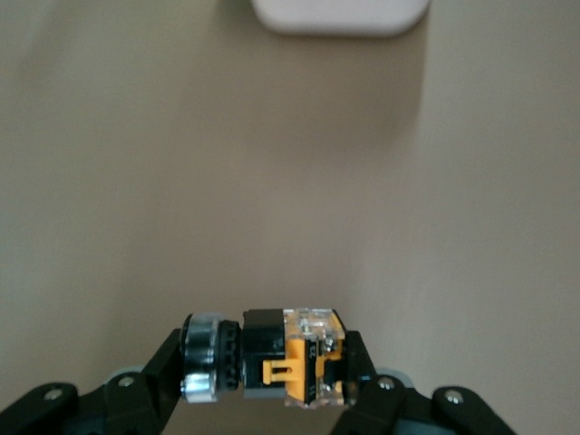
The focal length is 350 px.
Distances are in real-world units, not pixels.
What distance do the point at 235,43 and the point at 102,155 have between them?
0.199 meters

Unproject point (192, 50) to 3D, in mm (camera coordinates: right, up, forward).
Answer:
(-119, 202, 417)

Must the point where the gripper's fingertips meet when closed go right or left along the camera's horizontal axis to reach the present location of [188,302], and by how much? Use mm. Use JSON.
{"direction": "left", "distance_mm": 83}

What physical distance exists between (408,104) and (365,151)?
2.70 inches

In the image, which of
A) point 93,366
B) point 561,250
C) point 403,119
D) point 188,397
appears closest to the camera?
point 188,397

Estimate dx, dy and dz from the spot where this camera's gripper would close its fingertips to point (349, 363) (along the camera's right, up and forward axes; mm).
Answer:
(32, 5, -32)

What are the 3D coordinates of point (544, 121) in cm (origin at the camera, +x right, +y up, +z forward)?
(23.6, 9.1, 32.6)

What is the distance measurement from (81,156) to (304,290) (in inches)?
11.44

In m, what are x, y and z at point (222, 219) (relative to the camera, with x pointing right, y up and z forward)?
(-0.067, -0.001, 0.337)

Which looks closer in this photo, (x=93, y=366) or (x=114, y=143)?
(x=93, y=366)

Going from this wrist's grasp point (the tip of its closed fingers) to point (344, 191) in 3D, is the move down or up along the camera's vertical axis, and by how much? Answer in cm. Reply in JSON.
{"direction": "up", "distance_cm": 8.5}

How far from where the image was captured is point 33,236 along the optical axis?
360mm

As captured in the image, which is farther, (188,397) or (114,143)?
(114,143)

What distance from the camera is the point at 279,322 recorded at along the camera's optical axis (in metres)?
0.146

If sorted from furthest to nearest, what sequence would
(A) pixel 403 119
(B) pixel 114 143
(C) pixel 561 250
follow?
(B) pixel 114 143
(A) pixel 403 119
(C) pixel 561 250

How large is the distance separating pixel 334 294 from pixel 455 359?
4.13 inches

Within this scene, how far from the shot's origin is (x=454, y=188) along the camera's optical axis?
0.316 metres

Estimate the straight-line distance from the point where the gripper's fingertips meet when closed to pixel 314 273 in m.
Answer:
0.148

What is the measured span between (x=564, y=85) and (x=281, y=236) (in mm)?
308

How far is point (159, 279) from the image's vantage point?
325 millimetres

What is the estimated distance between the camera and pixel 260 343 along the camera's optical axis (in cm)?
13.6

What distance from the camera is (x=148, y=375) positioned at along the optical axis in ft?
0.387

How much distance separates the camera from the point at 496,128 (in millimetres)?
330

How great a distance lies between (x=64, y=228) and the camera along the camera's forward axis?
35.8cm

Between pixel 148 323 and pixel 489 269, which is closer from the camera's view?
pixel 489 269

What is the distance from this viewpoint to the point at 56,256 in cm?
34.8

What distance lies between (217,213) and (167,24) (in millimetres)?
272
